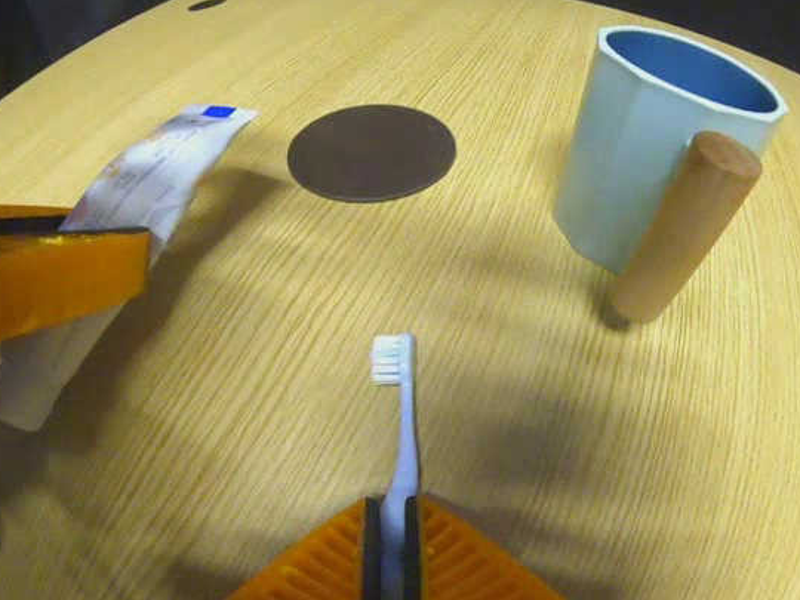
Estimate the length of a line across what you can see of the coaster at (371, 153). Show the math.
True size ≈ 9.2 cm
Edge pixels: (287, 159), (456, 149)
Size in pixels = √((456 − 287)² + (159 − 149)²) = 169 px
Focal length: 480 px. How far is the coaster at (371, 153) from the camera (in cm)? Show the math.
Distance from the camera = focal length × true size / size in pixels = 480 × 9.2 / 169 = 26.1 cm
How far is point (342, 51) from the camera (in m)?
0.332
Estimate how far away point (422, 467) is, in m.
0.151
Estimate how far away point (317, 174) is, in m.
0.237
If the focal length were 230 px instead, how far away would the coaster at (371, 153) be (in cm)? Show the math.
Distance from the camera = focal length × true size / size in pixels = 230 × 9.2 / 169 = 12.5 cm
